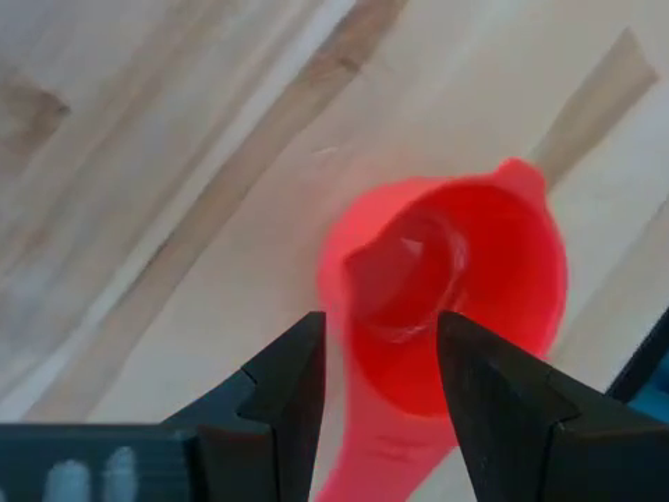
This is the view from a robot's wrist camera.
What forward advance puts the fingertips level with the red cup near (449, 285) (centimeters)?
Something like 6.8 cm.
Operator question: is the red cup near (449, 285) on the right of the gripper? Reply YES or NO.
YES
